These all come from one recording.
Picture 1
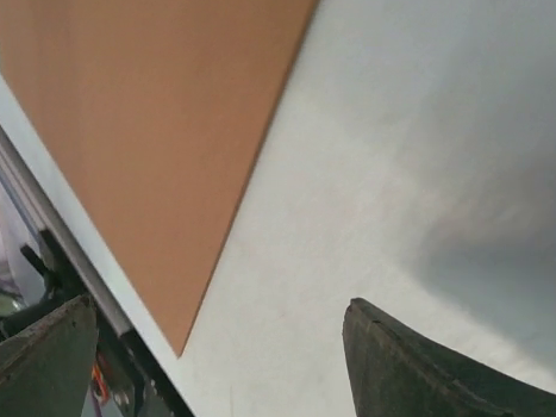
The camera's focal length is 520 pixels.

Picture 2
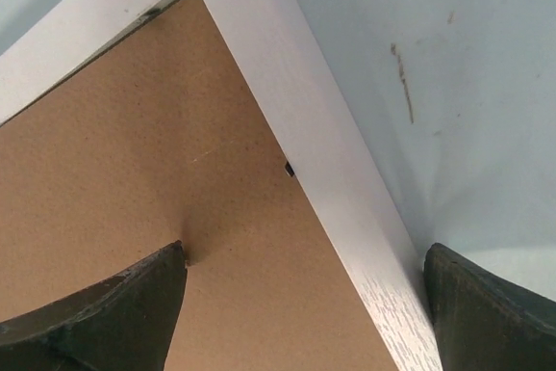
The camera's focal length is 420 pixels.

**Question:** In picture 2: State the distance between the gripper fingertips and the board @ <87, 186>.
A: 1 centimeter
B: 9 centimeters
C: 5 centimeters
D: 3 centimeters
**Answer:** B

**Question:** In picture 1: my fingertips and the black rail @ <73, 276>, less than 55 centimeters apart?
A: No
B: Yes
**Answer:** B

